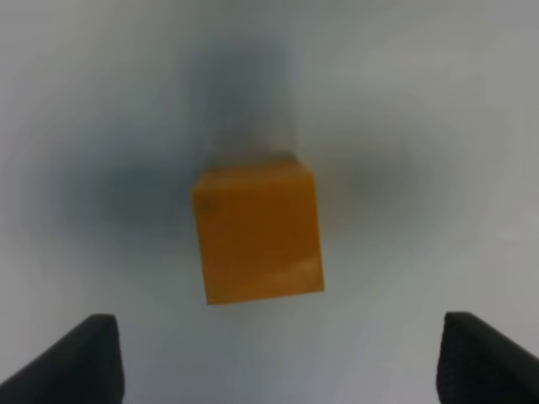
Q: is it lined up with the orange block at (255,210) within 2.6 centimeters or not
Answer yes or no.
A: Yes
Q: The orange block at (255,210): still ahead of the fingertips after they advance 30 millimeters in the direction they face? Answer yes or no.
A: Yes
